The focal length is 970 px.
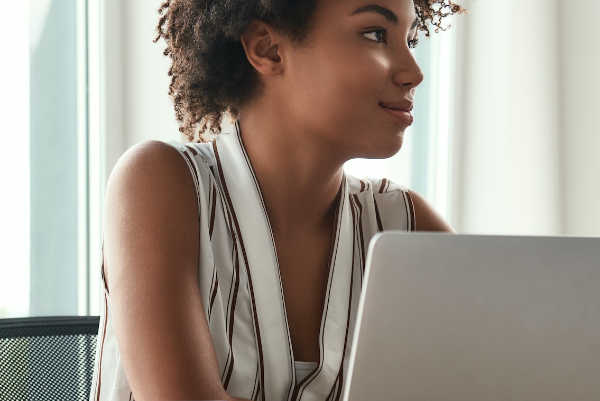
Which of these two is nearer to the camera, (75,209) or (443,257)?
(443,257)

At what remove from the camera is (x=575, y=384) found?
942 millimetres

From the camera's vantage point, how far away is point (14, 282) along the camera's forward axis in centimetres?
218

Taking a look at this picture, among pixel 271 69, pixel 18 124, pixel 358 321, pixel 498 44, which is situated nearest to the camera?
pixel 358 321

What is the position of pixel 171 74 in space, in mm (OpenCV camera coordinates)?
(-244, -239, 1847)

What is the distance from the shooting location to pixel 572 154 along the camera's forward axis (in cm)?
341

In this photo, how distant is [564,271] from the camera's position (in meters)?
0.90

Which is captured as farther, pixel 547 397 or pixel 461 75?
pixel 461 75

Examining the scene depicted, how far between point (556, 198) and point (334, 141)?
2004 millimetres

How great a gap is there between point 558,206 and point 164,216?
229 cm

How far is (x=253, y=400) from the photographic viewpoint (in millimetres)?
1380

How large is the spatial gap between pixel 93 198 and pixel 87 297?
0.78 feet

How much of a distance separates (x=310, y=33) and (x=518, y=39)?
179 cm

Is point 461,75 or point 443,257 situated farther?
point 461,75

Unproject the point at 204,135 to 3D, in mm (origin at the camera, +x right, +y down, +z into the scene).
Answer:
(-211, -144, 2146)

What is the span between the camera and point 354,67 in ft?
5.11

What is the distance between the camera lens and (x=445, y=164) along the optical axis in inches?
129

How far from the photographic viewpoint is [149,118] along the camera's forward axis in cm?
230

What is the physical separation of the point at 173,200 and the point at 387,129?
38cm

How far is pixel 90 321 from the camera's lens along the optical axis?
1565mm

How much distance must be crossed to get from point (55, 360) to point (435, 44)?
7.12ft

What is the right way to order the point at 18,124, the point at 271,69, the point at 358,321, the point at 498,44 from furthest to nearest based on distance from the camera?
1. the point at 498,44
2. the point at 18,124
3. the point at 271,69
4. the point at 358,321

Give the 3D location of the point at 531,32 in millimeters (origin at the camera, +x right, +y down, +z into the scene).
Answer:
(793, -575, 3294)
